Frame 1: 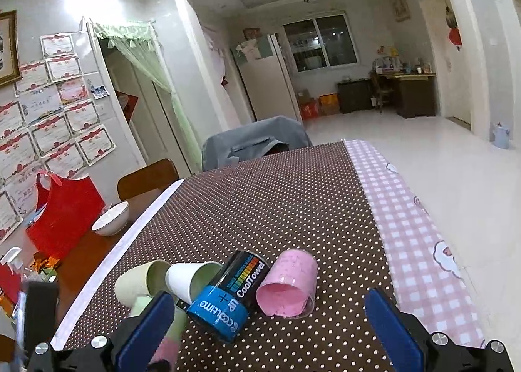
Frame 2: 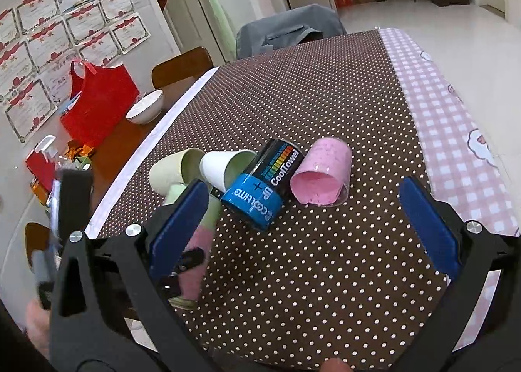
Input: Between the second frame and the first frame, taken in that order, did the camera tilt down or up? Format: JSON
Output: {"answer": "up"}
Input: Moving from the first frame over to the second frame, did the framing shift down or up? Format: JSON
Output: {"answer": "down"}
